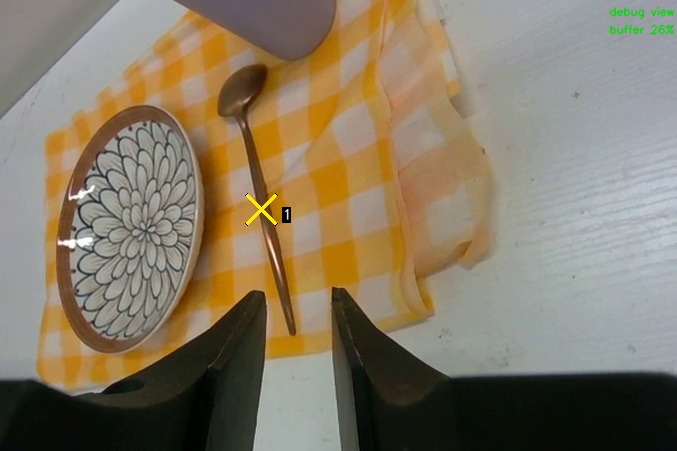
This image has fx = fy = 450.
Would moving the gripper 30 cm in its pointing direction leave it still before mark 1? No.
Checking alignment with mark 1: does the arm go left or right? It's left for mark 1.
